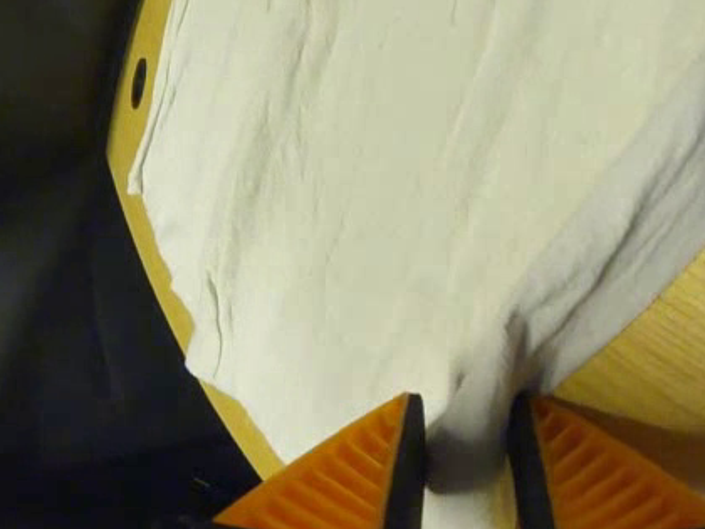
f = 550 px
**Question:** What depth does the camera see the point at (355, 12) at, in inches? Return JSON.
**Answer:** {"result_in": 7.0}

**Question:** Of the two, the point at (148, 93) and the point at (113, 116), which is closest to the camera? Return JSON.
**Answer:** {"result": "point at (148, 93)"}

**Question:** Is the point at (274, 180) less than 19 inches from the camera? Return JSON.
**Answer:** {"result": true}

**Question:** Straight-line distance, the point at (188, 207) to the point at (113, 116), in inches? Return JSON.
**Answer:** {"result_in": 15.1}

